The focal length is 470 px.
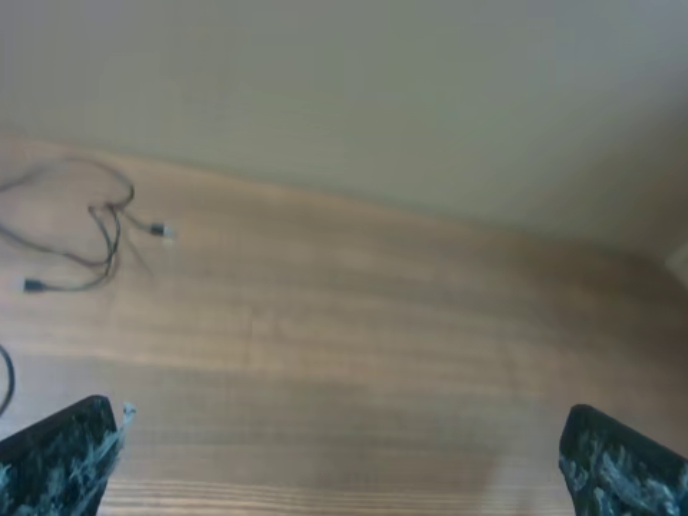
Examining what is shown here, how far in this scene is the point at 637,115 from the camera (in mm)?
798

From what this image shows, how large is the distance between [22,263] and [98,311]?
0.112 m

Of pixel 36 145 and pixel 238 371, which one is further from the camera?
pixel 36 145

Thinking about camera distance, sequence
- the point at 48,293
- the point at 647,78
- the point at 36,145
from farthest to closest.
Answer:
the point at 647,78
the point at 36,145
the point at 48,293

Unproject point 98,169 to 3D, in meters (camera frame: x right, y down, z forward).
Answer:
(-0.367, -0.132, 0.691)

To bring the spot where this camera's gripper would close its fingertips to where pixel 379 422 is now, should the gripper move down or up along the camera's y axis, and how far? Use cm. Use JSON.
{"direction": "down", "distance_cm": 15.4}

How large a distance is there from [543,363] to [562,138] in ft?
1.308

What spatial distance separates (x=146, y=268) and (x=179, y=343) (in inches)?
4.77

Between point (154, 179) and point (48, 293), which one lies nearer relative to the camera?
point (48, 293)

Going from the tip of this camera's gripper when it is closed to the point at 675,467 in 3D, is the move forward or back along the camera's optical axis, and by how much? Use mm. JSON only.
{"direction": "back", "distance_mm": 29}

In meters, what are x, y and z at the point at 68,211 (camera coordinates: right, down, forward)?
(-0.368, -0.062, 0.617)

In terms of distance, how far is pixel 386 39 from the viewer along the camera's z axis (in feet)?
2.189

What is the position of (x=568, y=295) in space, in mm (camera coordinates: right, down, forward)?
(403, 68, 831)

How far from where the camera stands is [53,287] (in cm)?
52.9

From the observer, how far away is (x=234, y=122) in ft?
2.402

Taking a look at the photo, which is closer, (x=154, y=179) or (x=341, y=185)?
(x=154, y=179)

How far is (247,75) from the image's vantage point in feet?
2.239

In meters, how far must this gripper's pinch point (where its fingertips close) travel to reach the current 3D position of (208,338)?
0.479

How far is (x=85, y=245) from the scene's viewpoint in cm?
58.5

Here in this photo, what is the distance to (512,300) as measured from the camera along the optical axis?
30.36 inches

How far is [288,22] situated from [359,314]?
41.4 centimetres

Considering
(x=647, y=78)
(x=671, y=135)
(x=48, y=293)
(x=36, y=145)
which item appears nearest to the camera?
(x=48, y=293)

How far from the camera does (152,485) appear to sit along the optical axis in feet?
1.366

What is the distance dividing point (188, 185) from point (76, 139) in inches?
7.42

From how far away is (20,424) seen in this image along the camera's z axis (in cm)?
41.9

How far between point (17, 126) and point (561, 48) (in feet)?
2.732

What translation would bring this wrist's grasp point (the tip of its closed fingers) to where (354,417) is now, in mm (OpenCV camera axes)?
(13, 148, 433)
